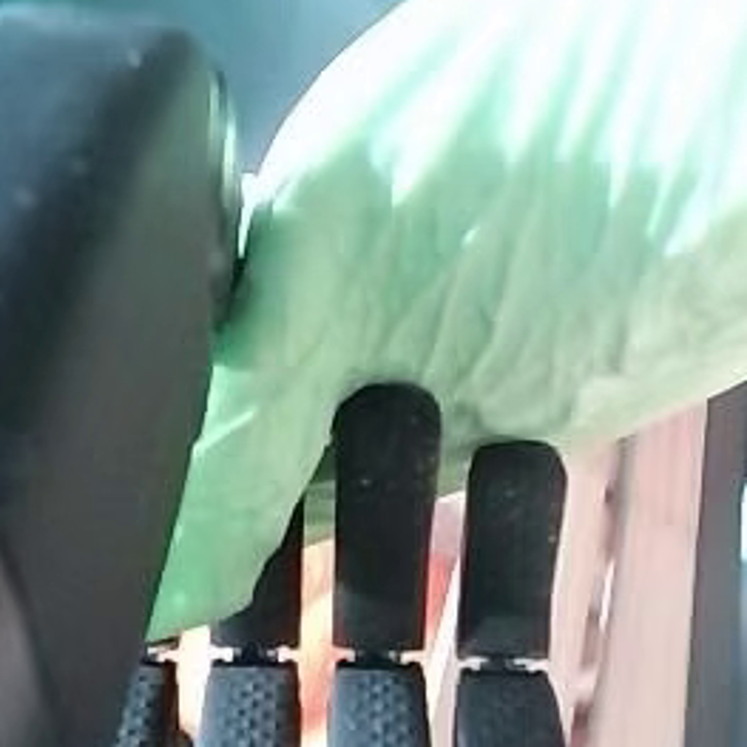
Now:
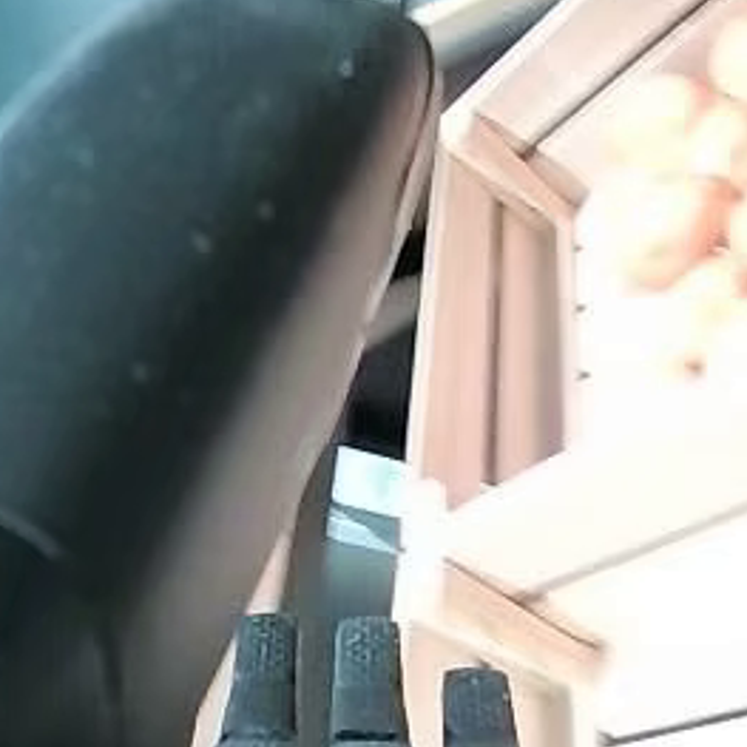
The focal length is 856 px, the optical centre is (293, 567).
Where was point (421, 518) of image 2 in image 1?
out of view
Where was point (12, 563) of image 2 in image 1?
on the gripper
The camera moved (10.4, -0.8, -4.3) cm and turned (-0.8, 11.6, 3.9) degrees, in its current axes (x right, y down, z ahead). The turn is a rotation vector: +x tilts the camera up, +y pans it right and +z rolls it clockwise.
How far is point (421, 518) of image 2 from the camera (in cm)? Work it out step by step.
In image 1: out of view, so can't triangulate
Depth by eye: about 46.0 cm
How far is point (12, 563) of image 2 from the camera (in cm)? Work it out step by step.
In image 1: it moves with the camera, so can't triangulate
Depth by eye: about 4.8 cm
